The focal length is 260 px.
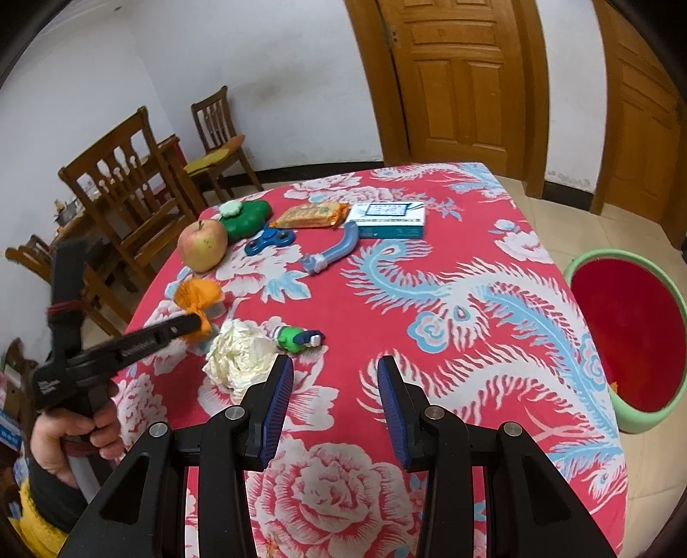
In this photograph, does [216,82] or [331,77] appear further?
[216,82]

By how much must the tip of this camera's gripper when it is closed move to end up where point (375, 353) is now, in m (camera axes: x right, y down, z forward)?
(0.029, 0.009, 0.070)

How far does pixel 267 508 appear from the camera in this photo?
0.133 m

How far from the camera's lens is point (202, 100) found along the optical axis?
5.000 ft

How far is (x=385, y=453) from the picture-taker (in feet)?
0.482

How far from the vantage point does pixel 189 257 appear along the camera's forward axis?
305mm

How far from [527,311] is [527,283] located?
0.111ft

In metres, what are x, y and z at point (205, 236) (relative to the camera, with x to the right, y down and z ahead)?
(-0.167, -0.072, 0.302)

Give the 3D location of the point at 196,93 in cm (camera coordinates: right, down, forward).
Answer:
(-114.6, -163.6, 147.4)

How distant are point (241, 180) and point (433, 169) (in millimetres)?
2114

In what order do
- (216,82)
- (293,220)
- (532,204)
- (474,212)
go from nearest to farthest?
1. (474,212)
2. (293,220)
3. (532,204)
4. (216,82)

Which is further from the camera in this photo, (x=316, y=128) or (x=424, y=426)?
(x=316, y=128)

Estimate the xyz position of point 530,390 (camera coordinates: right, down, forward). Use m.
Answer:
(0.136, 0.068, 0.141)

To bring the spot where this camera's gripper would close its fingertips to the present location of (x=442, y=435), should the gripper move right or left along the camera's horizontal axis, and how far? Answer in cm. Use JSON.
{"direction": "right", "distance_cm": 2.9}

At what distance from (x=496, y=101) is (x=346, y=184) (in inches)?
55.52

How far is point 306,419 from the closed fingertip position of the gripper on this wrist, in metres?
0.075

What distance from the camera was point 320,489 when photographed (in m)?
0.139

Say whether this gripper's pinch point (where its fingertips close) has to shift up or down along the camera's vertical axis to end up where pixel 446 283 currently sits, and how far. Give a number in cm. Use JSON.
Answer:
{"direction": "up", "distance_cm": 4.6}

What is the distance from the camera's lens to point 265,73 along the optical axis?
1.229m

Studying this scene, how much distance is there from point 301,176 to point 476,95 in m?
1.358

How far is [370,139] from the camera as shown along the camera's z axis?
1.401m

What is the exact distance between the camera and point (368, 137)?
1.397 metres

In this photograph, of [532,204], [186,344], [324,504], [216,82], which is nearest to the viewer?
[324,504]

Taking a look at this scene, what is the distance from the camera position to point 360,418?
0.168m

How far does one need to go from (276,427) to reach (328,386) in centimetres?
11.1

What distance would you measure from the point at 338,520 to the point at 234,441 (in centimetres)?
11.7

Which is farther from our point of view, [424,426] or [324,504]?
[324,504]
